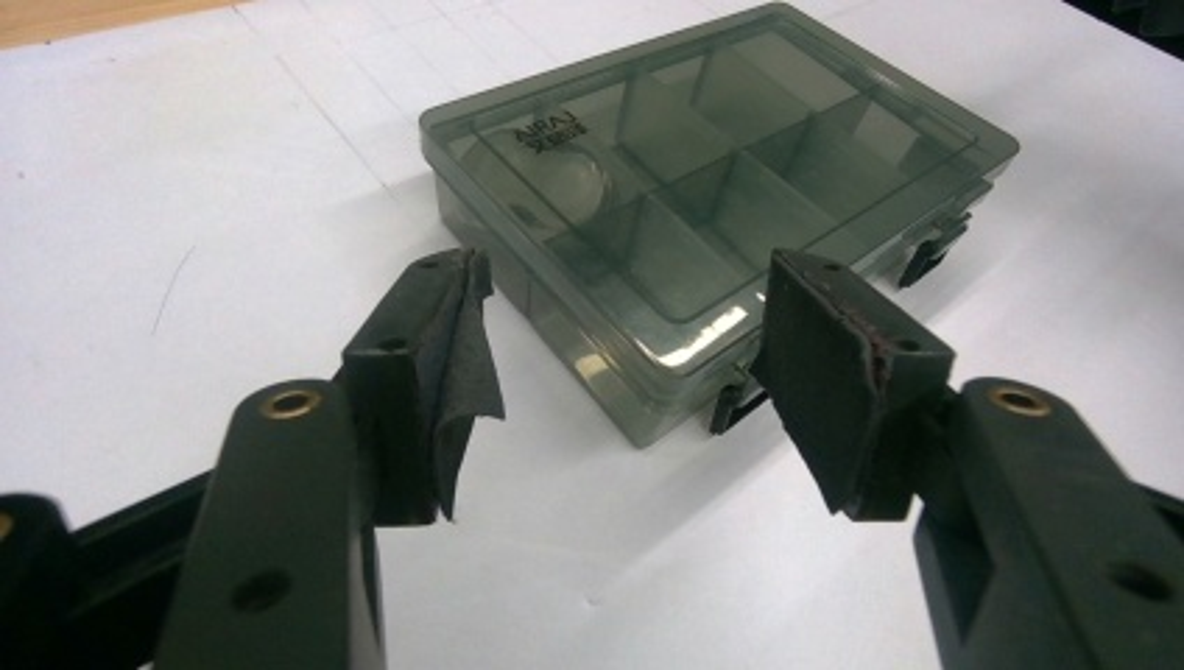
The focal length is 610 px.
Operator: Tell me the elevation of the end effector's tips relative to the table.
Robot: 9.7 cm
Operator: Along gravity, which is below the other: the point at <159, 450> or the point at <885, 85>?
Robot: The point at <159, 450>
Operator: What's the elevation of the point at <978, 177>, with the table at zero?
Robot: 4.6 cm
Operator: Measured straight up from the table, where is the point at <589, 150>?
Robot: 4.3 cm
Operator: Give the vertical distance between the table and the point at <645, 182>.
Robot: 4.1 cm
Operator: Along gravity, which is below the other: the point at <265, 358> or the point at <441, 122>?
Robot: The point at <265, 358>
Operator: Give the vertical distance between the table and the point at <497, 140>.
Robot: 4.5 cm
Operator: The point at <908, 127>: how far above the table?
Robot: 4.1 cm
